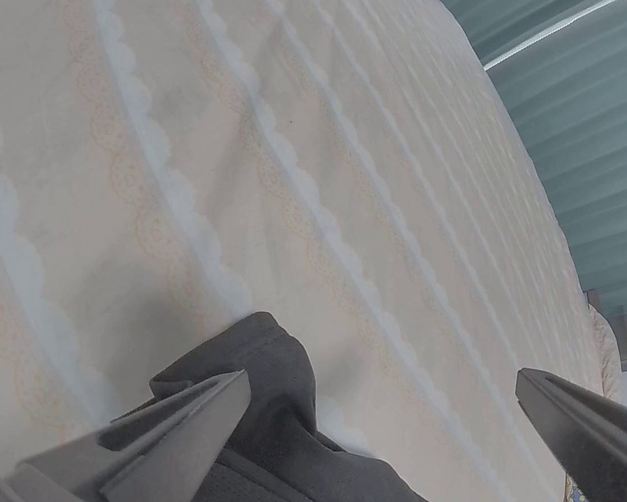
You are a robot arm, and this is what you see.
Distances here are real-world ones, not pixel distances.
How long would a straight line from point <457, 475> to point <496, 101> be? About 41.3 inches
Point <457, 475> — depth? About 7.9 inches
What's the depth to point <390, 212>? About 9.6 inches
What distance separates point <496, 101> from the camera? About 31.1 inches
How far is point <505, 226> located from point <248, 225>? About 17.8 inches
What depth does the camera see point <505, 226> at? About 17.0 inches
Estimate how far point <279, 278> lies from point <390, 212> in the physical scene. About 4.9 inches
Estimate the camera's range to point <248, 225>. About 6.4 inches
